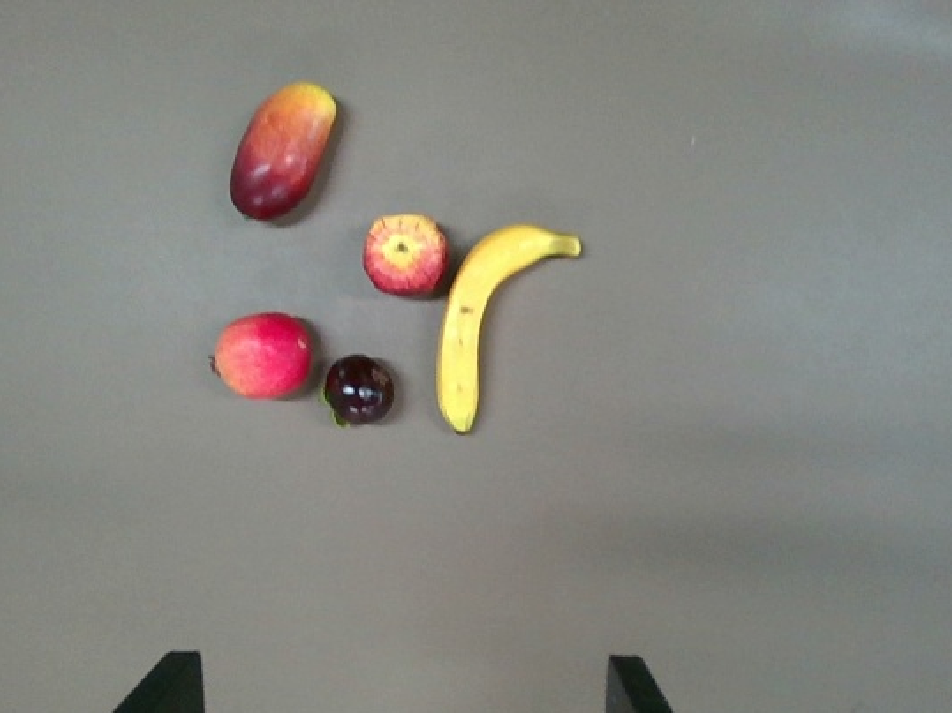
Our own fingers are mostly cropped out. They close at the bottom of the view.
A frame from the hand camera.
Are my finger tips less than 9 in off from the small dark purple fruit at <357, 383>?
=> No.
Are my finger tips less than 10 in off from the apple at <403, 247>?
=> No.
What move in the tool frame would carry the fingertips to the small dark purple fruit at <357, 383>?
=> Left 2.6 in / up 2.6 in / forward 16.4 in.
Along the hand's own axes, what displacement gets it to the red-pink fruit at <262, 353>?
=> Left 5.6 in / up 3.6 in / forward 16.0 in.
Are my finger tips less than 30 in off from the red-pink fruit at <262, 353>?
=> Yes.
